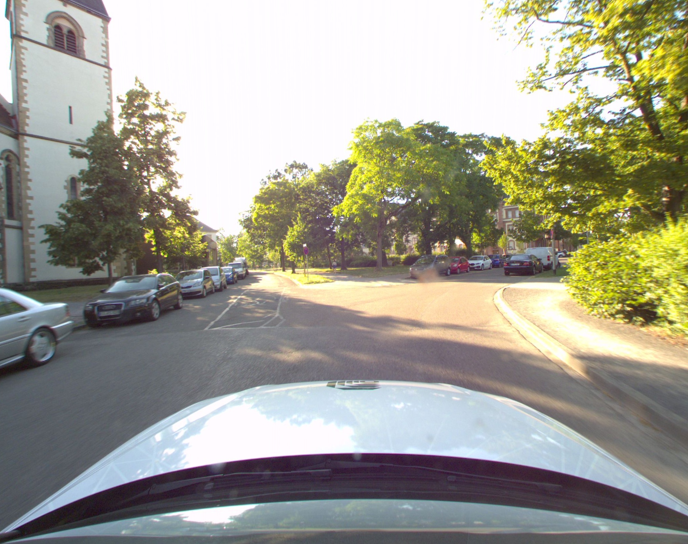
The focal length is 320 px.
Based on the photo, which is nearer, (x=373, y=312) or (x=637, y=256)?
(x=637, y=256)

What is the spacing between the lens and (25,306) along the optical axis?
216 inches

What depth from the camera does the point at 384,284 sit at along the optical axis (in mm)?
19652

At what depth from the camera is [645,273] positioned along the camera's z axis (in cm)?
515

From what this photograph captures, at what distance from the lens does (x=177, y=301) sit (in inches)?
486

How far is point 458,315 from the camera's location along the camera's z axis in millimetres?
8150

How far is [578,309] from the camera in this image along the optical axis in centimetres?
747

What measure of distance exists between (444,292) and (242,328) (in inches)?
343

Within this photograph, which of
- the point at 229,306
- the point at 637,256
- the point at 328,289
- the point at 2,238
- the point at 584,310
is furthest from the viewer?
the point at 2,238

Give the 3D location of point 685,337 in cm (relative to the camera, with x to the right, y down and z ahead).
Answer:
(482, 91, 450)

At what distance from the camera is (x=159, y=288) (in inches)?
417

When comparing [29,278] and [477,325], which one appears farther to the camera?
[29,278]

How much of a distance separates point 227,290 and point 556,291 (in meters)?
17.3

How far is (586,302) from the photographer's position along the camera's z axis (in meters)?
7.19

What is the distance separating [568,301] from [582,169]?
11.8 ft

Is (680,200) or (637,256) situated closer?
(637,256)

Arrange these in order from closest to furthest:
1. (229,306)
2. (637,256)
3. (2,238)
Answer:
(637,256) → (229,306) → (2,238)

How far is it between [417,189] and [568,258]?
1799 centimetres

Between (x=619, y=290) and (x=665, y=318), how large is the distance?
29.1 inches

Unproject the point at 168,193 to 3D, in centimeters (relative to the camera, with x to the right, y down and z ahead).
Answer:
(-1436, -638, 2620)

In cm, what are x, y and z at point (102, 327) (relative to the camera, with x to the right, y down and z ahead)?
(-674, 153, 913)

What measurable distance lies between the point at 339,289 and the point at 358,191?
10.3 metres

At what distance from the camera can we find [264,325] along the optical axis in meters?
7.70
